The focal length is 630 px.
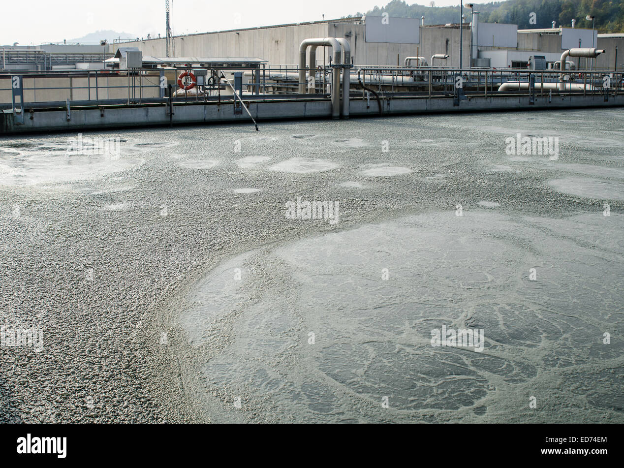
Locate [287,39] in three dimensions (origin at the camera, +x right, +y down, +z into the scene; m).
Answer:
(-2.31, -18.47, 60.06)

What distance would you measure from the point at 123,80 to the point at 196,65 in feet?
37.5

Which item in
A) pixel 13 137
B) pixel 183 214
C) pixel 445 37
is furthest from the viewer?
pixel 445 37

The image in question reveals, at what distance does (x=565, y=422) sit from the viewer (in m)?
3.72

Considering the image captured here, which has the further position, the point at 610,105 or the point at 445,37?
the point at 445,37

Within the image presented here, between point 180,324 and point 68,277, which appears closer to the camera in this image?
point 180,324

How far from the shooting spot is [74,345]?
4688mm

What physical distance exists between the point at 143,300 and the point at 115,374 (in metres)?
1.39

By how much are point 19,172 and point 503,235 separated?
862 centimetres

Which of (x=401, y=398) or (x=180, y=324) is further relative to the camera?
(x=180, y=324)

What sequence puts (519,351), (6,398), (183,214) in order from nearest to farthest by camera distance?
(6,398), (519,351), (183,214)

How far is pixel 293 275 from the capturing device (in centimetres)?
636

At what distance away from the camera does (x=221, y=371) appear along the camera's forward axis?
14.3ft

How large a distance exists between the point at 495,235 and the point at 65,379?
538cm

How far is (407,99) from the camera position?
24.6 meters

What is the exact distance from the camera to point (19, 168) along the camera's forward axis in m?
12.0

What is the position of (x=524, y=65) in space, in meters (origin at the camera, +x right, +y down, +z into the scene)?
(21.05, -16.64, 62.50)

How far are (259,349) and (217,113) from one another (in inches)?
666

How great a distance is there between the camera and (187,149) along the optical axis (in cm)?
1471

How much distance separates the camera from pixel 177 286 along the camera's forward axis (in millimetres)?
5945

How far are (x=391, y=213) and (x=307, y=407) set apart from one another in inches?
206

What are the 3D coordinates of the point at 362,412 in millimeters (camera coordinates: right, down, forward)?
(307, 1083, 3842)

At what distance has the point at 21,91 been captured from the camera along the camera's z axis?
17.3m
